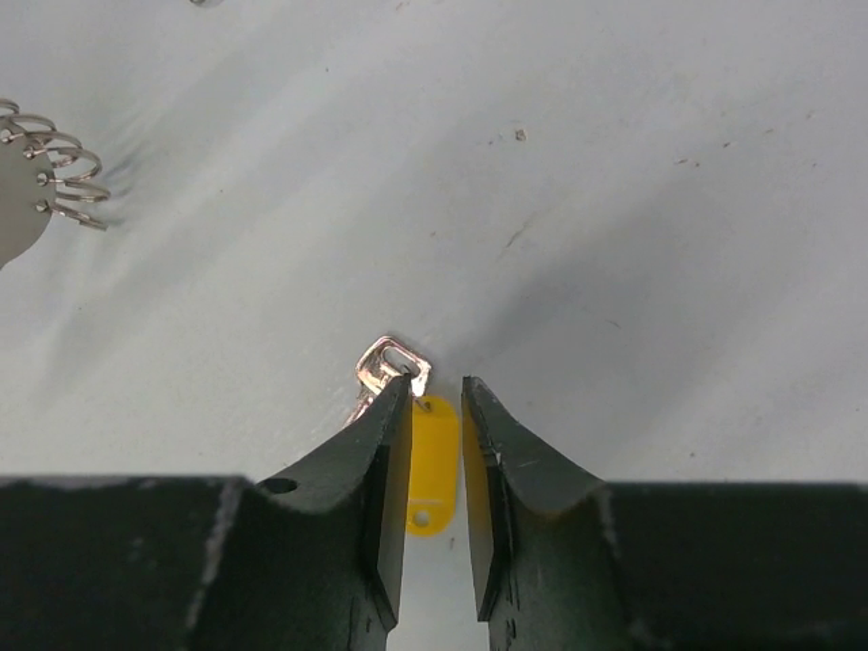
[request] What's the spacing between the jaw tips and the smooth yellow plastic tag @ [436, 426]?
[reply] 38 millimeters from the fingertips.
